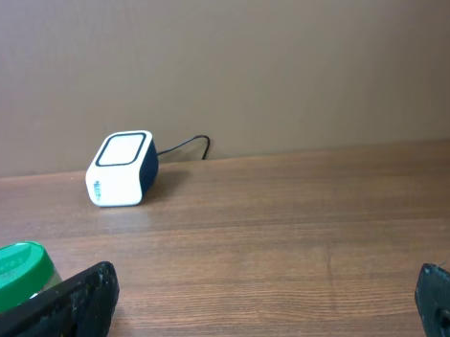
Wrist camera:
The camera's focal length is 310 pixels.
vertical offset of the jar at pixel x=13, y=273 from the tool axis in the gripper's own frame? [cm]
down by 11.7 cm

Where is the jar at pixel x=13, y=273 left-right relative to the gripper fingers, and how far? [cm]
left by 21.0 cm

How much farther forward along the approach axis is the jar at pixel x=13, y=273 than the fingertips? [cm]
12.0 cm

